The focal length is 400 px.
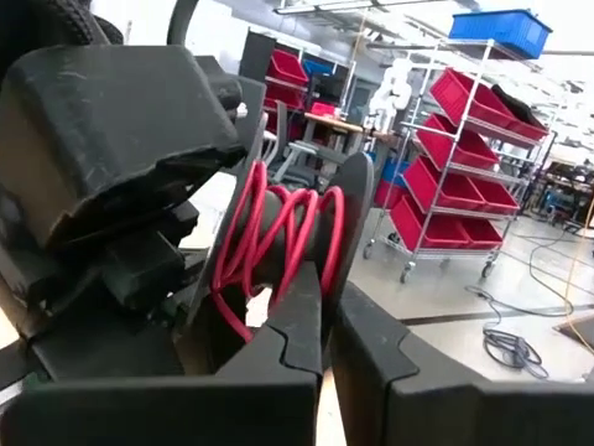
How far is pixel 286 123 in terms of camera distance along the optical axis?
354.0cm

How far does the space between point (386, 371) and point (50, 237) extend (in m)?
0.094

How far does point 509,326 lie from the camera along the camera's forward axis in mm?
2731

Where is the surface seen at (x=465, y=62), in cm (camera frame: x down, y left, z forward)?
(-125.6, -132.1, 316.0)

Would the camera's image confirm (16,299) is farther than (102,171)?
Yes

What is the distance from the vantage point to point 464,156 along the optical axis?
287.8 centimetres

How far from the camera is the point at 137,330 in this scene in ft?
0.421

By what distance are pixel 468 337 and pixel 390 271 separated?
0.829 m

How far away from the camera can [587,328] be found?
2.940m

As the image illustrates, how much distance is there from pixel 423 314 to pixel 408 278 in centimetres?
56.2

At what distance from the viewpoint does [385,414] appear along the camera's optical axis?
0.202 feet

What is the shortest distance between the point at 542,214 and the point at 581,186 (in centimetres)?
54.7

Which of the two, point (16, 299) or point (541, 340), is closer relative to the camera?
point (16, 299)

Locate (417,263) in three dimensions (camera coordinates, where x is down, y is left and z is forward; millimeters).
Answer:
(349, -1043, 3496)

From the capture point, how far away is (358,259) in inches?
124.56

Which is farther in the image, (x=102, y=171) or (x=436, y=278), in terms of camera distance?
(x=436, y=278)

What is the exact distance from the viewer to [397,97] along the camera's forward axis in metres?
3.226
